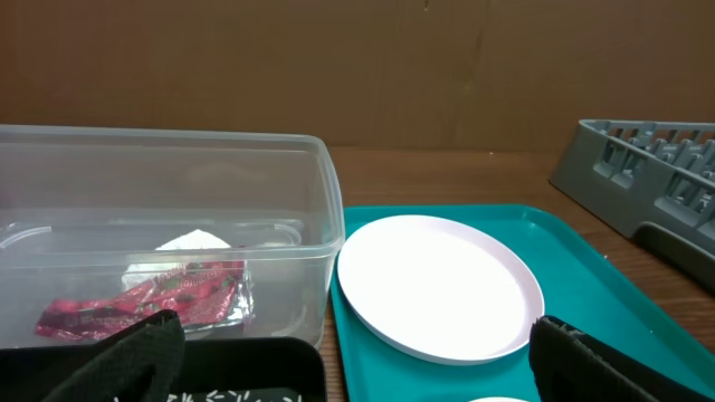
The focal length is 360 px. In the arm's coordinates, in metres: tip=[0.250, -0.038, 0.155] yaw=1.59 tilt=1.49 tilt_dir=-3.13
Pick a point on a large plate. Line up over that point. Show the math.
Large plate: pixel (435, 284)
Going straight down, the gripper lands: below the image
Offset right in the image: about 0.092 m
Offset up in the image: about 0.193 m
Image right, in the arm's axes = (cos(yaw), sin(yaw)) = (cos(1.59), sin(1.59)) = (-0.019, 1.000)
Image up, in the arm's axes = (-sin(yaw), cos(yaw)) = (-1.000, -0.019)
Move = offset right * image right + offset up * image up = 0.092 * (-0.019, 1.000) + 0.193 * (-1.000, -0.019) = (-0.195, 0.088) m
Goal = tip + move = (0.250, -0.038) + (-0.195, 0.088) = (0.055, 0.050) m
Length of the move = sqrt((-0.195)^2 + 0.088^2) = 0.214 m
Lined up before moving (within 0.02 m)? 0.214 >= 0.02, so no
